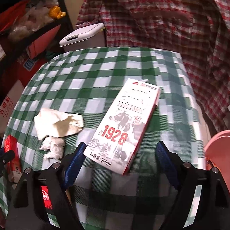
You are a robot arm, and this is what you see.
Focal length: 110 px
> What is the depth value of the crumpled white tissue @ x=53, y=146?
13 cm.
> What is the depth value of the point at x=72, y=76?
24 cm.
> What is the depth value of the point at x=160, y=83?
18 cm.
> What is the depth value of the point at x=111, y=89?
20 cm.
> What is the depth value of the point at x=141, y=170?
12 cm.
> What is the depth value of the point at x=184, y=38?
30 cm.
